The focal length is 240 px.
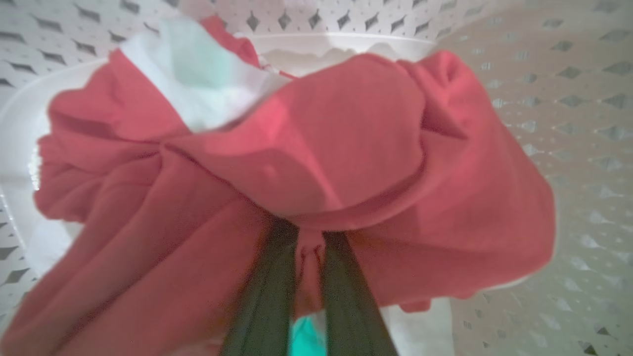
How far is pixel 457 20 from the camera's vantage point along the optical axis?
0.536 ft

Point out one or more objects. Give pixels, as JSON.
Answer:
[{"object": "clothes", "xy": [317, 149]}]

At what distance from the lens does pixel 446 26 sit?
16.7cm
